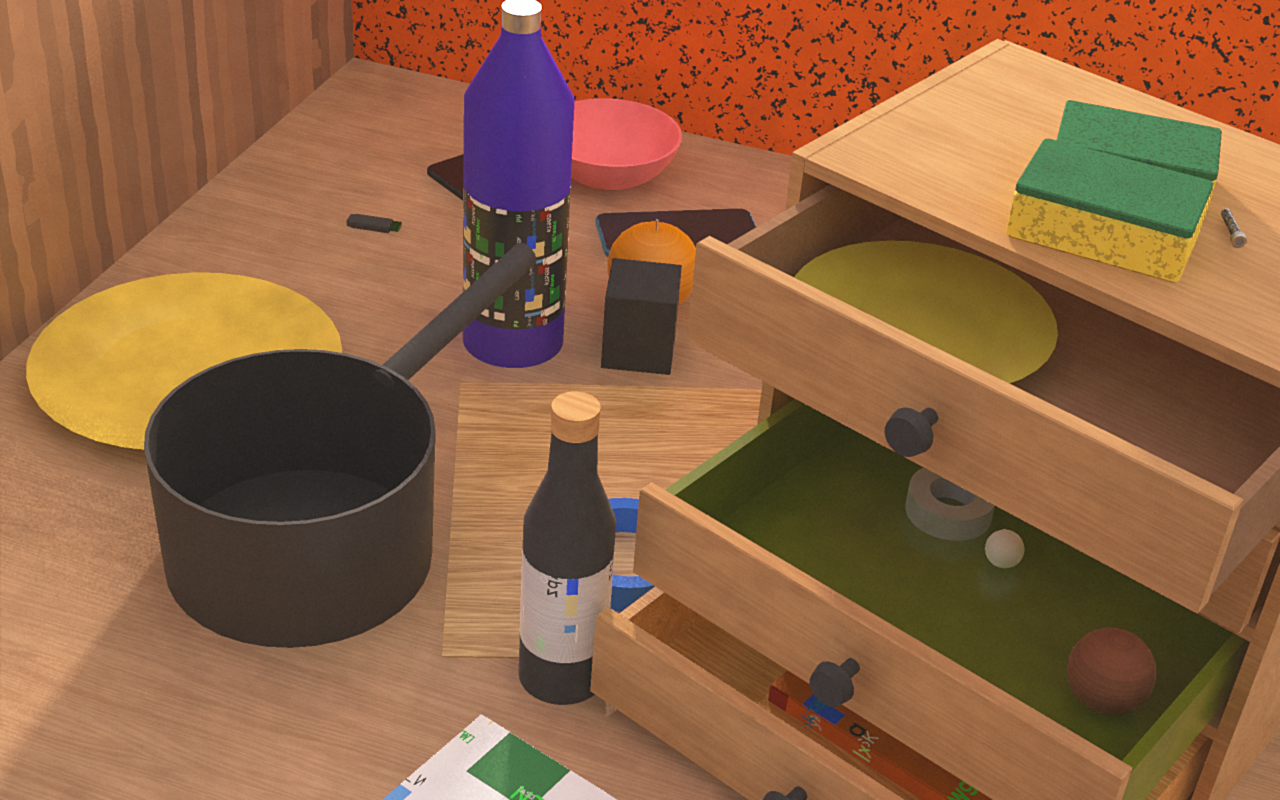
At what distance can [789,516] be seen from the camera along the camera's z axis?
1.22 metres

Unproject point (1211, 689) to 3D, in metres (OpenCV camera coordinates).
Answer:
(0.340, 0.172, 1.052)

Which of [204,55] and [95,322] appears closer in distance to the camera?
[95,322]

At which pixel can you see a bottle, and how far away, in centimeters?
(566, 559), 111.9 centimeters

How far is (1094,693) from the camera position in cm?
106.2

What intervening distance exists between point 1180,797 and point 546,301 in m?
0.64

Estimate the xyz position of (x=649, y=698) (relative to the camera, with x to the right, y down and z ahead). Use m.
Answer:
(0.006, 0.194, 1.151)

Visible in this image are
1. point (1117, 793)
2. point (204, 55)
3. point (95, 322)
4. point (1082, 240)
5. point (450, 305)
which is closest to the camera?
point (1117, 793)

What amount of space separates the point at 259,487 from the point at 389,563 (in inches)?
7.22

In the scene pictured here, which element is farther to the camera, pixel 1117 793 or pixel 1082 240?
pixel 1082 240

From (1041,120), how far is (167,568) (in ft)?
2.22

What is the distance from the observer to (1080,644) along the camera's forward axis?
1.08 m

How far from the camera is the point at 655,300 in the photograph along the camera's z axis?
147.2 cm

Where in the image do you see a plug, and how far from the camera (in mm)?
(373, 223), 1668 mm

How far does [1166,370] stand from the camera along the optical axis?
3.585ft

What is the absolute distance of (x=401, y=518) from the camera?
1210mm

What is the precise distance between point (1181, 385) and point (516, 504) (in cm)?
51.9

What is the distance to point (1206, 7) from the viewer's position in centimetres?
161.5

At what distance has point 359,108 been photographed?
1867mm
